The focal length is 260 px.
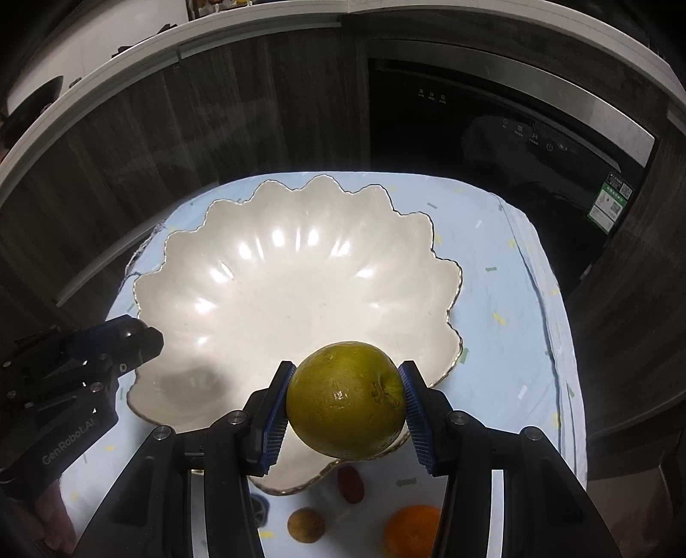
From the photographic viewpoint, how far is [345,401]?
3.21 inches

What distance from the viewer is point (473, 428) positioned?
65 millimetres

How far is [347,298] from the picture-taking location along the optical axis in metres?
0.246

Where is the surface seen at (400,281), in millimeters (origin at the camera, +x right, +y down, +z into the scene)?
(47, -13, 225)

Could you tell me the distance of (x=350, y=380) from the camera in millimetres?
85

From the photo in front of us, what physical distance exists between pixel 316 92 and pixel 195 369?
1.982 ft

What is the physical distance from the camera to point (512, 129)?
0.934ft

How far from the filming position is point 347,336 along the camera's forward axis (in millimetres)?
222

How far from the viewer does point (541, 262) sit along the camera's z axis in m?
0.246

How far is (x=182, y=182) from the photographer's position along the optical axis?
0.464 m

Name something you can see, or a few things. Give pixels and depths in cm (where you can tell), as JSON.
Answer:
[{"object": "small brown fruit", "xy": [305, 525]}, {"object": "reddish fruit", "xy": [350, 484], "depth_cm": 14.7}, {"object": "pale blue cloth", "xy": [493, 301], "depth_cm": 23.2}, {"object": "bowl", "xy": [300, 193], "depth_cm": 26.9}, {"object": "yellow-green citrus", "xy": [346, 404], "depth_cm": 8.1}]

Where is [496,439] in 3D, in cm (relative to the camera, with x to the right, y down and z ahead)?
(4.6, 4.3, 6.3)

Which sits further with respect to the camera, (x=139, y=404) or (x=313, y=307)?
(x=313, y=307)

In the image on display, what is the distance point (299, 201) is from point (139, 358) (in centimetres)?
21.8

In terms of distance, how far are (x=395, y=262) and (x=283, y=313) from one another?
0.368ft

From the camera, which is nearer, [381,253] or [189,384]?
[189,384]

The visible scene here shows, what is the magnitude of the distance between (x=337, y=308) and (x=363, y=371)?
15.2 centimetres

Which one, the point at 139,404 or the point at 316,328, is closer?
the point at 139,404
